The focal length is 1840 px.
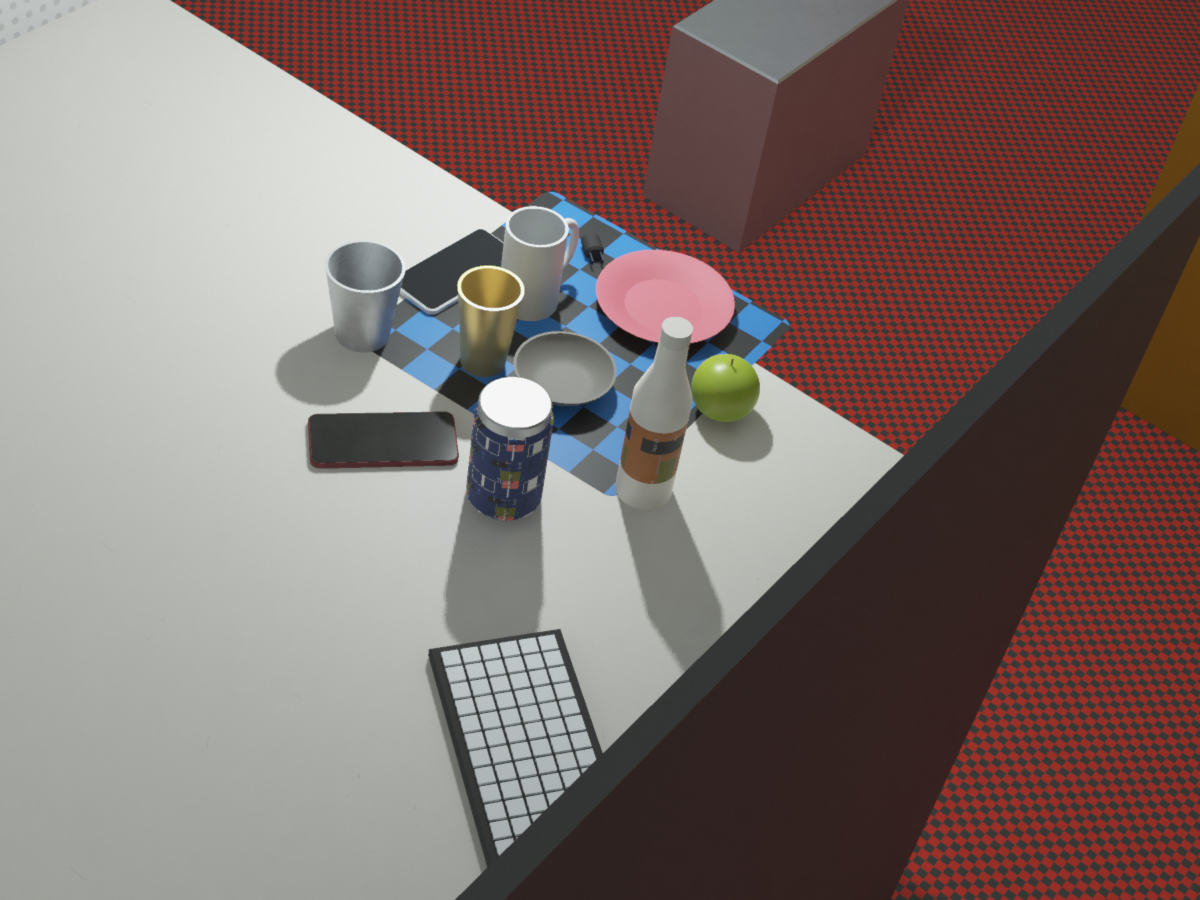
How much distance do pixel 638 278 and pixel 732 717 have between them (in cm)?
102.2

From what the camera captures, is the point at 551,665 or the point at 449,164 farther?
the point at 449,164

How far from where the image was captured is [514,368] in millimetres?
1995

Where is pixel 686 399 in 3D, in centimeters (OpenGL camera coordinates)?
(8.6, 5.0, -181.8)

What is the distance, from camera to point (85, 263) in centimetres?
206.5

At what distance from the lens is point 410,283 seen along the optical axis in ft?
6.879

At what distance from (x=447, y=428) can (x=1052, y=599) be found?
1364mm

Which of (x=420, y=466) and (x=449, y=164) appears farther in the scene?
(x=449, y=164)

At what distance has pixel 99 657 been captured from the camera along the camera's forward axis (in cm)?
170.0

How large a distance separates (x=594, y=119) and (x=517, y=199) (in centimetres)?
31.4

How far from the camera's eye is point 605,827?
1.098 metres

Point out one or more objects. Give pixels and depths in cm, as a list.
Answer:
- plate (664, 294): 214.5 cm
- jar (509, 448): 179.4 cm

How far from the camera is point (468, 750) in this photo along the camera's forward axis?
1.664m

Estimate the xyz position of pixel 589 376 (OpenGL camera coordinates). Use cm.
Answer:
(-1.2, 8.1, -203.3)

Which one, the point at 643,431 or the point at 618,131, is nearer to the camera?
the point at 643,431

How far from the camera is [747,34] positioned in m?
3.259

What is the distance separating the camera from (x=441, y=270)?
6.951ft

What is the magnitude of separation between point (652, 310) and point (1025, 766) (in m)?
1.033
